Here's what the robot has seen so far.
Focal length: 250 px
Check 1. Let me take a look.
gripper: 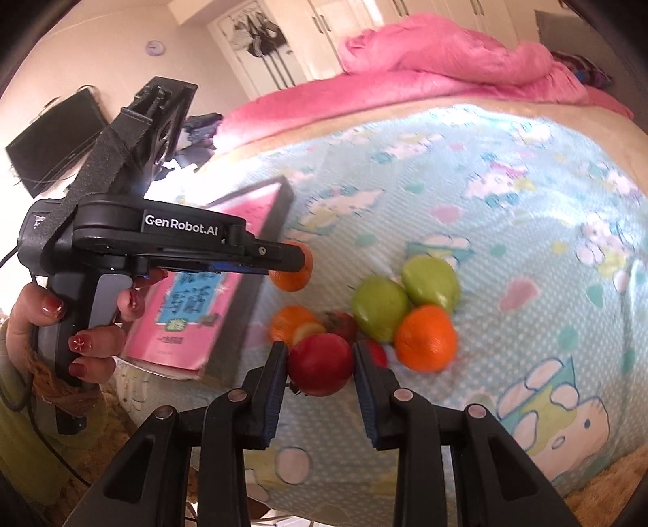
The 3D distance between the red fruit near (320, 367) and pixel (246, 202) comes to 14 inches.
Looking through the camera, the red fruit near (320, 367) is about 4 inches away.
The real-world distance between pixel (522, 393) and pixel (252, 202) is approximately 16 inches.
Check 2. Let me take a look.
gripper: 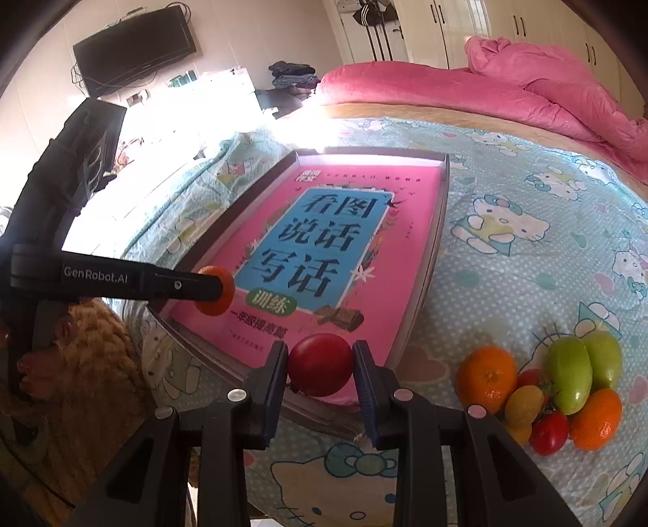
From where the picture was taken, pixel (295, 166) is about 14 inches away.
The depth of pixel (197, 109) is 39 inches.
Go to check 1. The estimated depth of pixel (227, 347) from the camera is 8 inches.
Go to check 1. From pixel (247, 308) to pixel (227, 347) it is 2 inches.
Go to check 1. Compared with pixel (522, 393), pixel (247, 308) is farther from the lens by 5 inches.
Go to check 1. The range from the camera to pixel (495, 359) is 5 inches.
